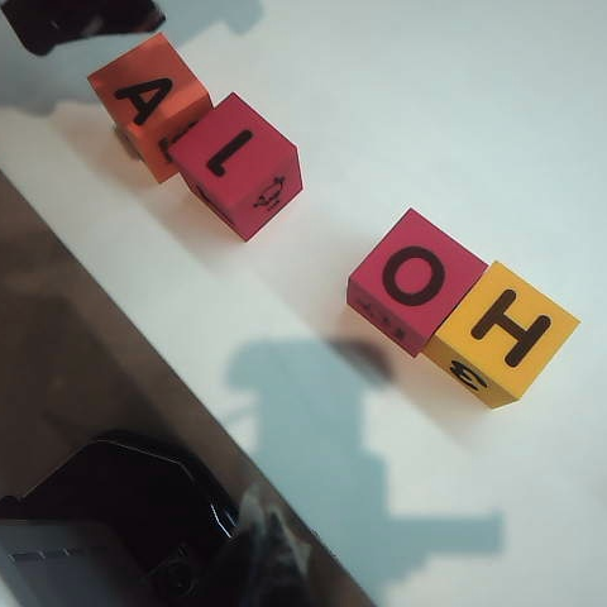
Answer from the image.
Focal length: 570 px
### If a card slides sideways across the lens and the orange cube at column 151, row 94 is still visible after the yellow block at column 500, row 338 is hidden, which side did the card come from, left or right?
right

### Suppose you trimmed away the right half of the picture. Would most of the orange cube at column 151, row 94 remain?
yes

